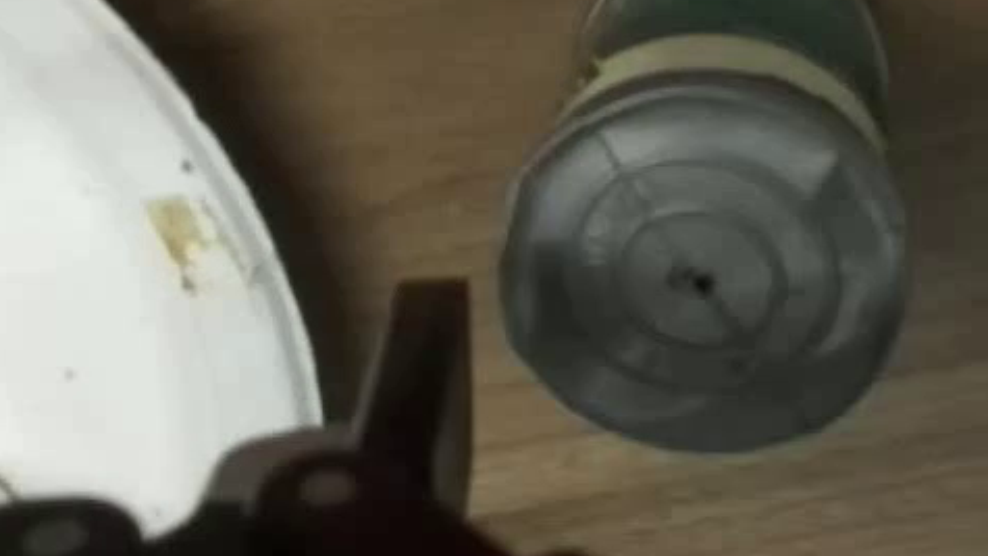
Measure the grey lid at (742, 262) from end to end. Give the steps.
Real size ~ 4.3 cm
Endpoints: (502, 262), (903, 262)
Size in pixels = 903 - 502 = 401 px
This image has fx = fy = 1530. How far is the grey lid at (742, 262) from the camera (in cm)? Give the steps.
Distance = focal length * real size / size in pixels = 1530 * 4.3 / 401 = 16.4 cm
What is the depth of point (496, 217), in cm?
23.7
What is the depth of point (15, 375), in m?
0.259
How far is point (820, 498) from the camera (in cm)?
24.9
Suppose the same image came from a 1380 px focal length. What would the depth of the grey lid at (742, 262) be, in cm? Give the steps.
Distance = focal length * real size / size in pixels = 1380 * 4.3 / 401 = 14.8 cm
